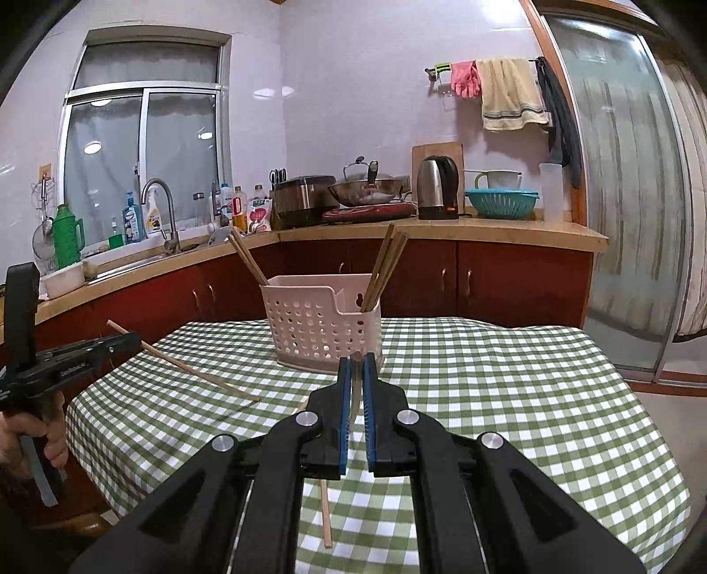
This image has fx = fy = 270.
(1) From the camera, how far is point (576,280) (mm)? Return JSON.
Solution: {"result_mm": 501}
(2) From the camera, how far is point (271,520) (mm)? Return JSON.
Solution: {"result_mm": 39}
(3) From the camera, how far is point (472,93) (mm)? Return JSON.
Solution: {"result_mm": 811}
